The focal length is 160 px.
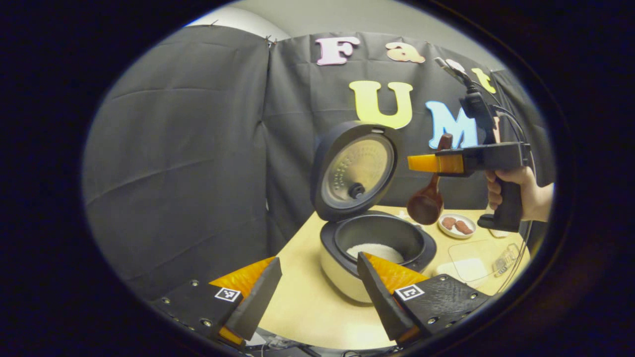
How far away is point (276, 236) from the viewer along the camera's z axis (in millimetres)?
1060

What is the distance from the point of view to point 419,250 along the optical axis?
0.262m

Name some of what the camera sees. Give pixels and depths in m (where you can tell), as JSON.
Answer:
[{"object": "rice cooker", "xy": [369, 248], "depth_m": 0.417}, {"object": "bench", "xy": [307, 302], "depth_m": 0.288}, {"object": "wooden spoon", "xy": [426, 203]}]

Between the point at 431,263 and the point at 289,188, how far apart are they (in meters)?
0.866

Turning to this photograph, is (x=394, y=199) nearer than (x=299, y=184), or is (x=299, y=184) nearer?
(x=394, y=199)

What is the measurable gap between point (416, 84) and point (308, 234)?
105.6 cm

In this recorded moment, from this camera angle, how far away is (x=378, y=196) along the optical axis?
1.424ft

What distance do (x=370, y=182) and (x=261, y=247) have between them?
2.788 feet

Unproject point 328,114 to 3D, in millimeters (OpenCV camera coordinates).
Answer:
(61, -439, 816)

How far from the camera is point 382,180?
0.416m

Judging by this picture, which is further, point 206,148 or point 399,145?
point 206,148

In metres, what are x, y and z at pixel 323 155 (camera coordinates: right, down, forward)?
(0.010, -0.055, 0.280)

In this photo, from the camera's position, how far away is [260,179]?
0.891 meters

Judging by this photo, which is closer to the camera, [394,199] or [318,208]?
[318,208]

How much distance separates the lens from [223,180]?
0.682m

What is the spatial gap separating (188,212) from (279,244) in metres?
0.733

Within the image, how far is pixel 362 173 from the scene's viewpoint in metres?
0.378

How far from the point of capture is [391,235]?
396 mm
